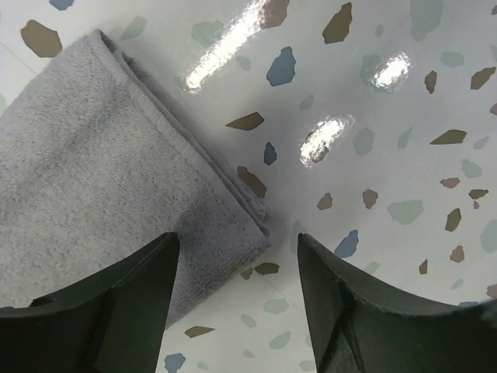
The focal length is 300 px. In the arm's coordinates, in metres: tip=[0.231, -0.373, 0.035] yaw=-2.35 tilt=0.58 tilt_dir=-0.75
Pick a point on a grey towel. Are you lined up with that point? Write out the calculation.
Grey towel: pixel (104, 174)
Spot straight below the gripper: (237, 236)
Offset right in the image: about -0.063 m
Offset up in the image: about 0.030 m
Image right, in the arm's axes = (cos(yaw), sin(yaw)) = (cos(-2.35), sin(-2.35)) = (-0.703, -0.711)
Image up, in the arm's axes = (-sin(yaw), cos(yaw)) = (0.711, -0.703)
Move = offset right * image right + offset up * image up = -0.063 * (-0.703, -0.711) + 0.030 * (0.711, -0.703) = (0.066, 0.024) m
Target = tip + move = (0.231, -0.373) + (0.066, 0.024) = (0.297, -0.349) m
Length of the move = sqrt(0.066^2 + 0.024^2) = 0.070 m
Lined up (within 0.02 m)? 0.070 >= 0.02, so no
